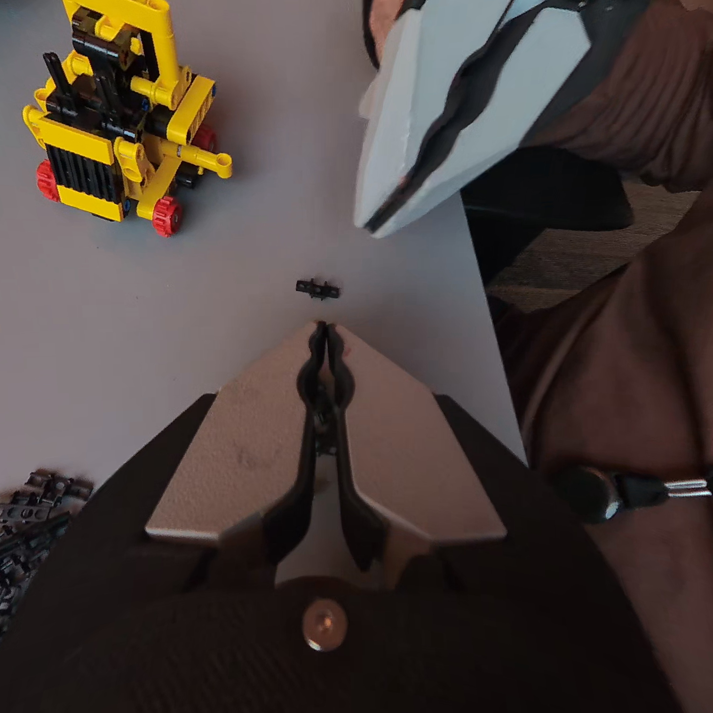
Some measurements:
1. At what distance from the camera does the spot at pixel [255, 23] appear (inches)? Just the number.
9.4
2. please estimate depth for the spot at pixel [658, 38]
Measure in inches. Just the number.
11.4
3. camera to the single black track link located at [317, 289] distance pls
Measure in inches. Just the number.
7.2
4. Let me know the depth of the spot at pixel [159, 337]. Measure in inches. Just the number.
6.1
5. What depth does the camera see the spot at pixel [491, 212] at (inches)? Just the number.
12.0
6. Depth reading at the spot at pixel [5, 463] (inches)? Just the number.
4.9
